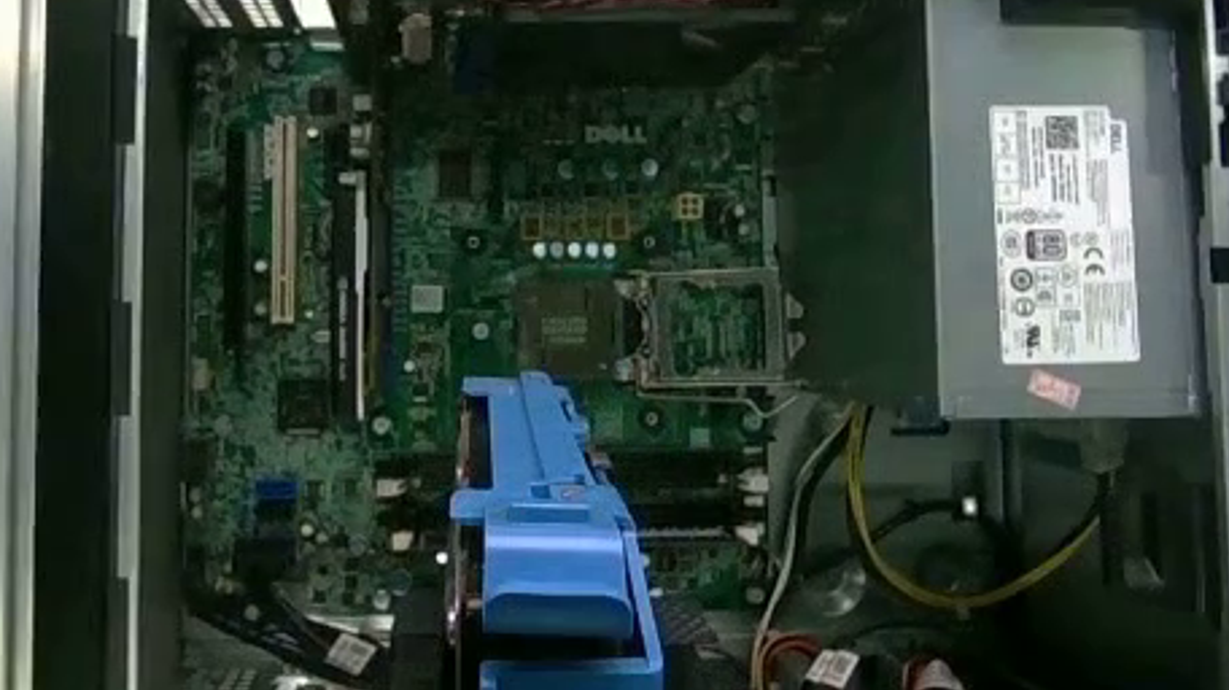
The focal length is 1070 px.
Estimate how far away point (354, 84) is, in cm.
46.3
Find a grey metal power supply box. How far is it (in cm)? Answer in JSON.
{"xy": [990, 222], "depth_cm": 32.1}
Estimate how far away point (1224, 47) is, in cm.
31.7
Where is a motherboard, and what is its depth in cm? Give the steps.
Location: (419, 230)
Endpoints: (193, 321), (791, 334)
Span in pixels = sqrt((791 - 193)**2 + (334 - 321)**2) = 598 px
Physical span ~ 24.8 cm
Distance from the camera = focal length * physical span / span in pixels = 1070 * 24.8 / 598 = 44.4 cm
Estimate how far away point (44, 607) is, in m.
0.288
